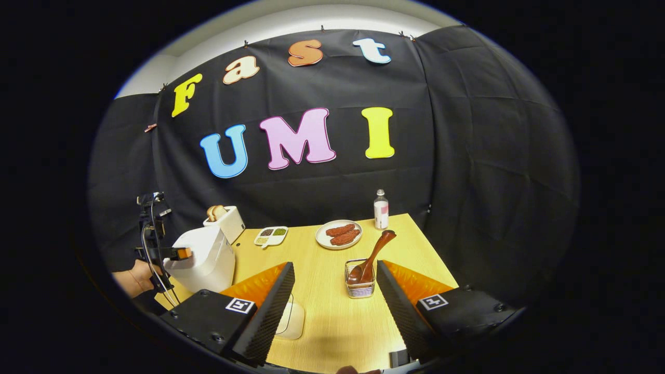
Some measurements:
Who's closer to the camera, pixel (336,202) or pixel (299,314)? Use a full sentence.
Weighing pixel (336,202) against pixel (299,314) for camera distance, the nearer is pixel (299,314).
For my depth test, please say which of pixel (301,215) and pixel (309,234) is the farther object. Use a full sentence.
Of pixel (301,215) and pixel (309,234), the one farther from the camera is pixel (301,215).
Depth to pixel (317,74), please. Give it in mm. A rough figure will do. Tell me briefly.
The picture puts pixel (317,74) at a depth of 663mm.
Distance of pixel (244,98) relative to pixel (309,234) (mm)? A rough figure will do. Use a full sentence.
In the real scene, pixel (309,234) and pixel (244,98) are separated by 881mm, point to point.
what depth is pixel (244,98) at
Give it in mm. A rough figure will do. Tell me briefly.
From the lens, pixel (244,98) is about 669mm away.
